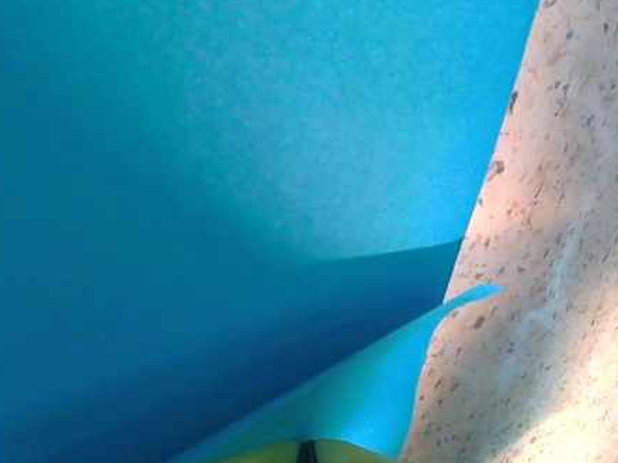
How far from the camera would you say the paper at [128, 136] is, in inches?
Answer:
2.0 in
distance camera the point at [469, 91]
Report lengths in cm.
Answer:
8.4 cm
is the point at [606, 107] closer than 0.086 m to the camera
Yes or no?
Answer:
no
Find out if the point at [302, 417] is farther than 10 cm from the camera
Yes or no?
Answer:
no
